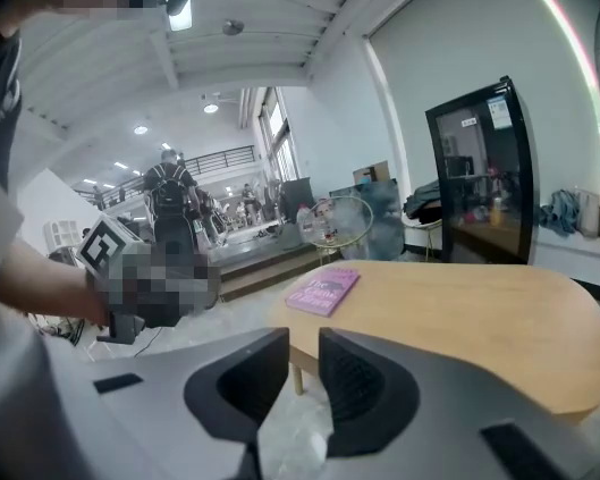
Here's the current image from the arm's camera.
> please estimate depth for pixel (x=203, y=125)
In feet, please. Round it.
18 feet
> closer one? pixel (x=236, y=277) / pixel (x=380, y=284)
pixel (x=380, y=284)
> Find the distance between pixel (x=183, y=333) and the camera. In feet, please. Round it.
4 feet
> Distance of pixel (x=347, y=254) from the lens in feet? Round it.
6 feet
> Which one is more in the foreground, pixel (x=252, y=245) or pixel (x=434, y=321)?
pixel (x=434, y=321)
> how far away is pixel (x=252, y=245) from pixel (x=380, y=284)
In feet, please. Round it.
8 feet
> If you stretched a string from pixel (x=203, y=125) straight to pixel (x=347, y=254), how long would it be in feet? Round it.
24 feet
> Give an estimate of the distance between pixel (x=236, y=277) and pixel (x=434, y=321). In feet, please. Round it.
7 feet
